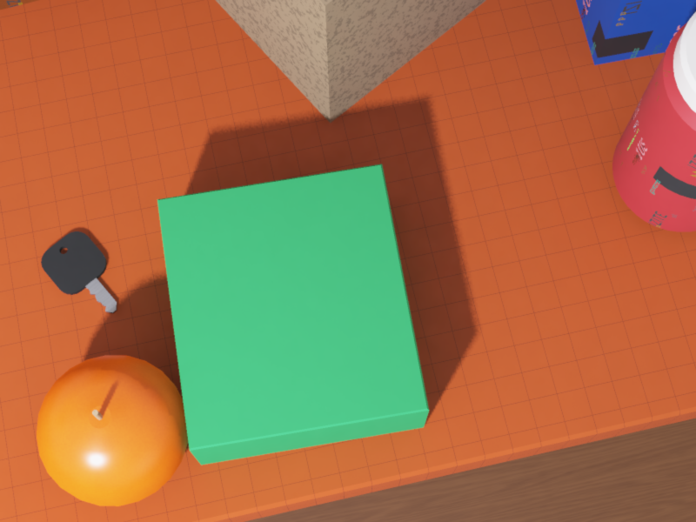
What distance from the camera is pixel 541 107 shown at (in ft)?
2.073

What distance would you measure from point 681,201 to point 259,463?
9.17 inches

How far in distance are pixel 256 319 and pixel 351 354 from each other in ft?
0.152

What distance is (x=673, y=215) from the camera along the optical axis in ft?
1.921

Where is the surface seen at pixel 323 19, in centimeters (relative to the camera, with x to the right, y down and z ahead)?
(-1.1, -10.5, 53.0)

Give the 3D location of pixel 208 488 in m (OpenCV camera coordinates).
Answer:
(-0.066, 0.107, 0.573)

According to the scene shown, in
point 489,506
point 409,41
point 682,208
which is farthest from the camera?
point 489,506

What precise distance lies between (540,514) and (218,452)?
84.2 cm

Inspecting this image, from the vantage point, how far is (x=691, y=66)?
0.494 m

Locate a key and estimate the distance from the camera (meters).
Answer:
[78,268], 0.603 meters

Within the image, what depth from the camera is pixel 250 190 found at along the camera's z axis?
57.0 centimetres

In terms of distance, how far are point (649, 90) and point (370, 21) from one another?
0.130 metres

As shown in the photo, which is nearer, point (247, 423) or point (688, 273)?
point (247, 423)

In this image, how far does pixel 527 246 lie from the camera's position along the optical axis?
60.9 cm

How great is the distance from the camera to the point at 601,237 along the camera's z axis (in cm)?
61.0

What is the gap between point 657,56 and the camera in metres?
0.641

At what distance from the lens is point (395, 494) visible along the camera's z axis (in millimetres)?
1334

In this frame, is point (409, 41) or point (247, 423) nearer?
point (247, 423)
